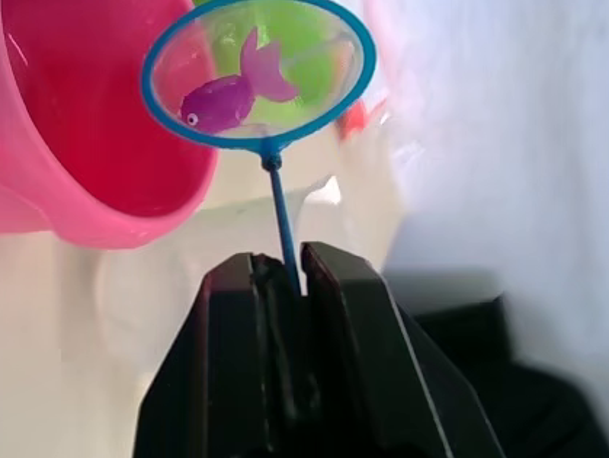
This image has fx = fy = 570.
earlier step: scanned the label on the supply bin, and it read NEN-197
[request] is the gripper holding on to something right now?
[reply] yes, a thin blue handle
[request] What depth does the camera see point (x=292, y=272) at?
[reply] Roughly 8.8 cm.
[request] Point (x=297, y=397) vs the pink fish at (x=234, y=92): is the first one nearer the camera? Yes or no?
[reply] Yes.
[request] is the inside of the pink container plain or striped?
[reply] plain
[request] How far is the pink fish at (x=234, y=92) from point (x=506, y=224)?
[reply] Roughly 76.9 cm.
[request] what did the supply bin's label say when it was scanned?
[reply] it said NEN-197
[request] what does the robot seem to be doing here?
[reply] it seems to be scooping up a toy fish with a small net and moving it between containers.
